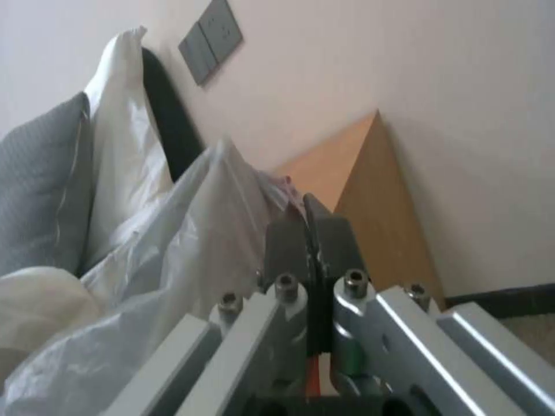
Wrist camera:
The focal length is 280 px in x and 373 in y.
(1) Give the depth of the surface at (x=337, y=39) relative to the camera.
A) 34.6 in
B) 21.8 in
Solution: B
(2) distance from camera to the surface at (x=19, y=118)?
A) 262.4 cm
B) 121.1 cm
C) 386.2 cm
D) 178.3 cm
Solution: B
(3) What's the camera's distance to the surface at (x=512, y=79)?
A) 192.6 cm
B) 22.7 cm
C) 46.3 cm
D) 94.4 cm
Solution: C
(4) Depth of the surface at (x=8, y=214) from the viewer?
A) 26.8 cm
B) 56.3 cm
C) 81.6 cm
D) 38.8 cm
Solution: B
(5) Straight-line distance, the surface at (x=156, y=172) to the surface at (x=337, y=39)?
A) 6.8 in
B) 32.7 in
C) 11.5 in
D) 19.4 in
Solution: D
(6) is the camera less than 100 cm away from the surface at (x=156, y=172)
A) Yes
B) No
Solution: A
